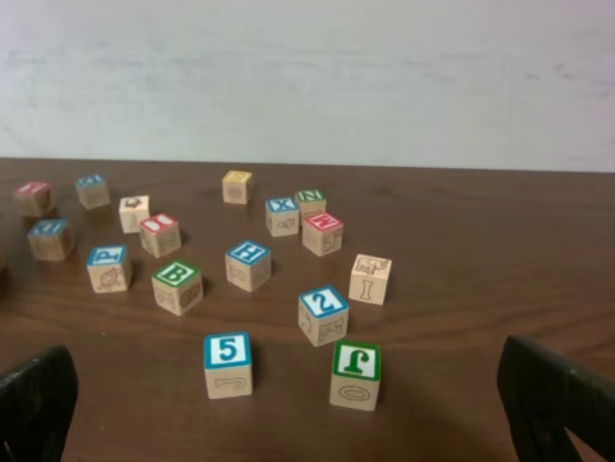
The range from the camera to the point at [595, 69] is 54.2 centimeters.
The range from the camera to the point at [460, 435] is 26.3 centimeters.
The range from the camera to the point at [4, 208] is 47.8 centimeters.
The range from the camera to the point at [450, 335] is 33.6 centimeters.
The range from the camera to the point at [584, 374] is 7.6 centimeters.
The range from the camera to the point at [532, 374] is 8.6 centimeters.
